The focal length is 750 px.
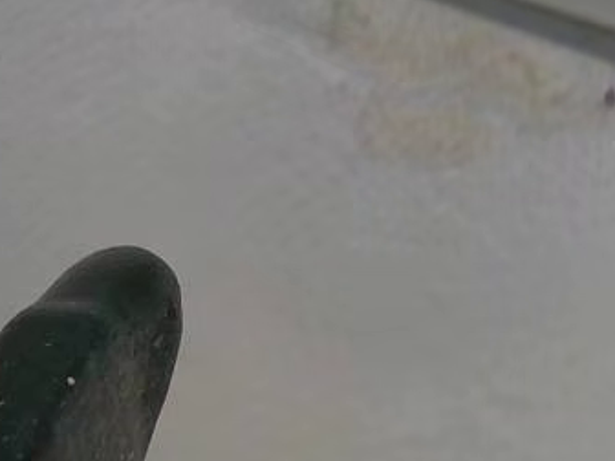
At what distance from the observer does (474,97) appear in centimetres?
19.4

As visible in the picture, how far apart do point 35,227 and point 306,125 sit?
3.52 inches

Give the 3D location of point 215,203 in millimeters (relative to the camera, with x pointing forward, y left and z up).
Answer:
(218, 27, 8)

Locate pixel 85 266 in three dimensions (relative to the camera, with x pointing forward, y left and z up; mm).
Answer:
(93, 27, -4)

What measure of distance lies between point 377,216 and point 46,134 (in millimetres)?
96

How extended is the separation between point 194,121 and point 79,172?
39 mm

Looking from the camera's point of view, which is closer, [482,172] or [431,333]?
[482,172]

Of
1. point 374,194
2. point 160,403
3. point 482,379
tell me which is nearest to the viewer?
point 160,403

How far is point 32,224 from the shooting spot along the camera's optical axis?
0.228m

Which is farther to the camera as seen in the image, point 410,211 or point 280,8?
point 410,211

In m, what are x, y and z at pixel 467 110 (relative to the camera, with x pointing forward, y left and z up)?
(0.196, -0.043, 0.032)

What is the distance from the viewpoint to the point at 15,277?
0.781 ft

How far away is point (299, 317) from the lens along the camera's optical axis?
0.233m

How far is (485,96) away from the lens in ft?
0.635

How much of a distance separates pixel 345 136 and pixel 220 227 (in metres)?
0.047

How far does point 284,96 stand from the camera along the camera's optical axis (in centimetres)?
20.1

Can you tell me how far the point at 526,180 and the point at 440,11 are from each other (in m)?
0.053

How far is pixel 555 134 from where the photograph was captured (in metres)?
0.196

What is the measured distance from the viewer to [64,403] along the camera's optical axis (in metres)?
0.066

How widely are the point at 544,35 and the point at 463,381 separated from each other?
0.367 feet

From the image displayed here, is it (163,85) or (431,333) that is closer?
(163,85)

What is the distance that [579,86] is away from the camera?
0.189 meters

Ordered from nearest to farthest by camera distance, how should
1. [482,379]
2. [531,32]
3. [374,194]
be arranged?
1. [531,32]
2. [374,194]
3. [482,379]
